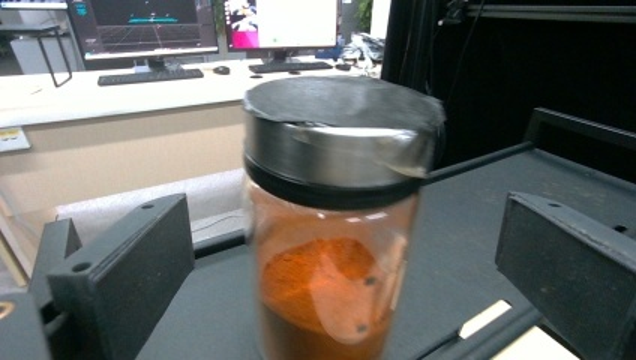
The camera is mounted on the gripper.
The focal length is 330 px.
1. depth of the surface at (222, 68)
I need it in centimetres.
about 162.5 centimetres
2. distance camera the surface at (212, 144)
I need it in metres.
about 1.459 metres
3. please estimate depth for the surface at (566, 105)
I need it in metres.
about 0.940 metres
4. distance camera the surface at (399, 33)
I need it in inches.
about 44.6 inches
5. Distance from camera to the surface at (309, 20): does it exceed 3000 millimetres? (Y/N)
N
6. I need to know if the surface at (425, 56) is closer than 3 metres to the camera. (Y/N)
Y
